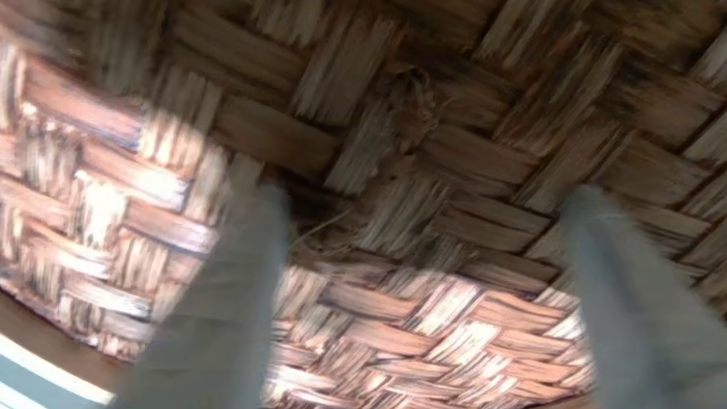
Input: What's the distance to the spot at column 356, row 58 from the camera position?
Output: ~108 mm
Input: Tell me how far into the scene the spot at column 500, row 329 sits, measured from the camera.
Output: ~159 mm
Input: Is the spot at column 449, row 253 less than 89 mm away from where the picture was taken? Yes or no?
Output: no
